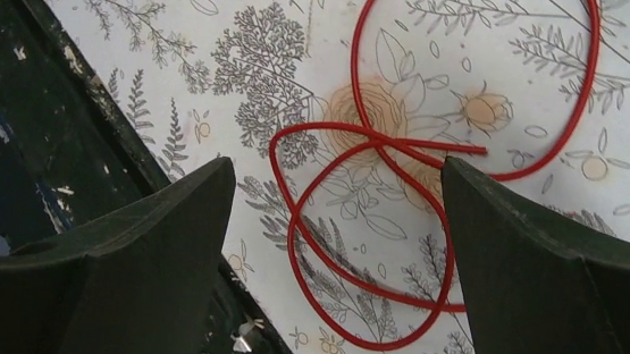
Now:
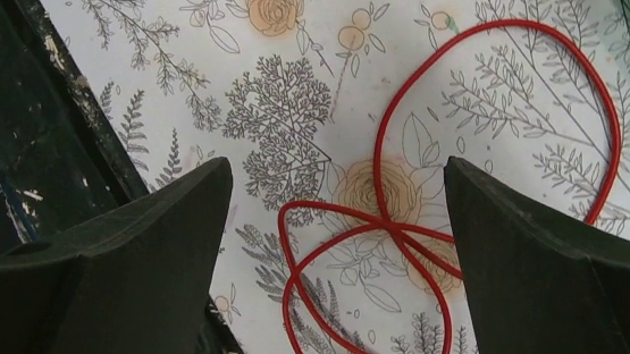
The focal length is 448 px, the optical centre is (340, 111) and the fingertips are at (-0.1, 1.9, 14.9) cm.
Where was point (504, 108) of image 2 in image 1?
[470, 1]
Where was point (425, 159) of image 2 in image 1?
[402, 72]
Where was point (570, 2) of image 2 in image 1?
out of view
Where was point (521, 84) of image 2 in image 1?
out of view
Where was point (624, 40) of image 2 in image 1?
out of view
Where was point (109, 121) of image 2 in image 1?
[119, 108]
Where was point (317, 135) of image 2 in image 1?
[297, 73]
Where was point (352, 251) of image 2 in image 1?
[348, 183]
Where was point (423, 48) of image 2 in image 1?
out of view
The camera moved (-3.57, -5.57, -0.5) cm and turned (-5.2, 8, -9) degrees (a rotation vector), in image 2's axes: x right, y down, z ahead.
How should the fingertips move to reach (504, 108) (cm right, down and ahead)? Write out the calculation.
Match in image 1: (470, 1)
Lens distortion: small
Without the rotation = (470, 1) rotated by (5.2, -8, 9) degrees = (425, -22)
Parallax in y = -22 - 108 = -130 px
Pixels from centre = -22 - 111 = -133 px
Depth = (focal length * move down - pixels from centre * move ahead) / parallax = (448 * (-5.57) - (-133) * (-0.5)) / (-130) = (-2495.36 - 66.5) / (-130) = -2561.86 / (-130) = 19.7 cm
Right of the camera = (x - centre x) * depth / focal length = (504 - 340) * 19.7 / 448 = 7.2 cm
Down from the camera = (y - centre y) * depth / focal length = (108 - 111) * 19.7 / 448 = -0.1 cm
Offset = (right, down, depth) - fingertips = (7.2, -0.1, 19.7) - (-0.1, 1.9, 14.9) = (7.3, -2.0, 4.8) cm
Between the fingers? no
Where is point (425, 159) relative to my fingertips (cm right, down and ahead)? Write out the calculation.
Match in image 1: (402, 72)
Lens distortion: small
Without the rotation = (402, 72) rotated by (5.2, -8, 9) degrees = (348, 37)
Parallax in y = 37 - 159 = -122 px
Pixels from centre = 37 - 111 = -74 px
Depth = (focal length * move down - pixels from centre * move ahead) / parallax = (448 * (-5.57) - (-74) * (-0.5)) / (-122) = (-2495.36 - 37) / (-122) = -2532.36 / (-122) = 20.8 cm
Right of the camera = (x - centre x) * depth / focal length = (425 - 340) * 20.8 / 448 = 3.9 cm
Down from the camera = (y - centre y) * depth / focal length = (159 - 111) * 20.8 / 448 = 2.2 cm
Offset = (right, down, depth) - fingertips = (3.9, 2.2, 20.8) - (-0.1, 1.9, 14.9) = (4.0, 0.3, 5.9) cm
Between the fingers? no
